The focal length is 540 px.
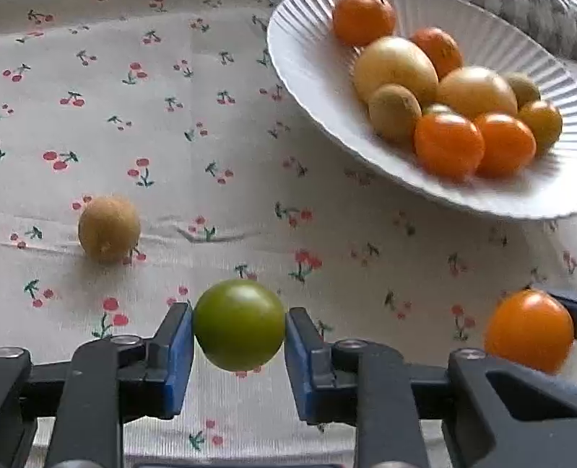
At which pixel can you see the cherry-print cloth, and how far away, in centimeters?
(108, 104), 27.5 centimeters

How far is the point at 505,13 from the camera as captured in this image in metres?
0.41

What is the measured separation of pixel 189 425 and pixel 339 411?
9.9 centimetres

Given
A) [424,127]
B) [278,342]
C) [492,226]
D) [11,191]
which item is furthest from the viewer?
[492,226]

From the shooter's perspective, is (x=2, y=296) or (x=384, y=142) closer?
(x=2, y=296)

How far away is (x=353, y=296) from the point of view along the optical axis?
23.5cm

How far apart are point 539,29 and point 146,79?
1.128ft

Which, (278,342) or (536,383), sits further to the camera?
(278,342)

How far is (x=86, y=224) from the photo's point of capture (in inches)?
8.09

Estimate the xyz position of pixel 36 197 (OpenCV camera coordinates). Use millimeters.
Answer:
(-115, -15, 228)

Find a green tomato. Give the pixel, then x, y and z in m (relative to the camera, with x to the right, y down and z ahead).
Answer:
(240, 324), at (-0.013, 0.025, 0.145)

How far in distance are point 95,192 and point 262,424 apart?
0.13 m

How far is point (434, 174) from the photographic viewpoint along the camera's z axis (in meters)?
0.25

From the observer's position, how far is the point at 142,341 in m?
0.11

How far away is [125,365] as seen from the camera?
0.10 meters

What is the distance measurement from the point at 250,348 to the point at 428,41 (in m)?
0.24

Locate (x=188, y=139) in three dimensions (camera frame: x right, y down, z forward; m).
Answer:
(-0.051, -0.049, 0.271)

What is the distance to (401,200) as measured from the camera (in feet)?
0.91

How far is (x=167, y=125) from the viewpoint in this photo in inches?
10.79
